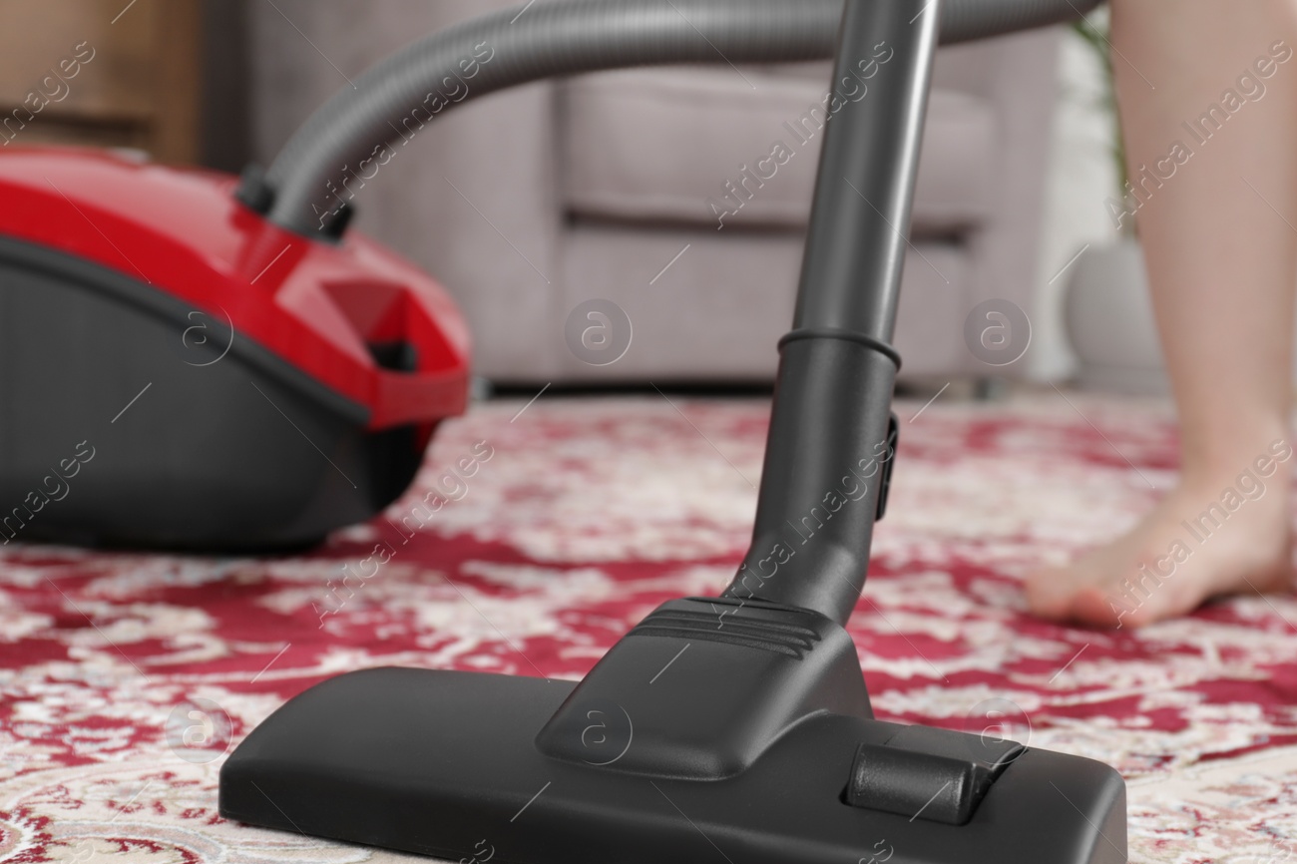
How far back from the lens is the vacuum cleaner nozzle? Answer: Roughly 65.9 centimetres from the viewpoint.
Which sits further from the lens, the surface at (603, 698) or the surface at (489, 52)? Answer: My answer is the surface at (489, 52).
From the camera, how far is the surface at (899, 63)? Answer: Maybe 74.0 centimetres.
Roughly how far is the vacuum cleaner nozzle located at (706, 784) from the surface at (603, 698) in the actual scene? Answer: 4.5 centimetres
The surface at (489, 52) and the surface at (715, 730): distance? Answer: ~39.4 centimetres
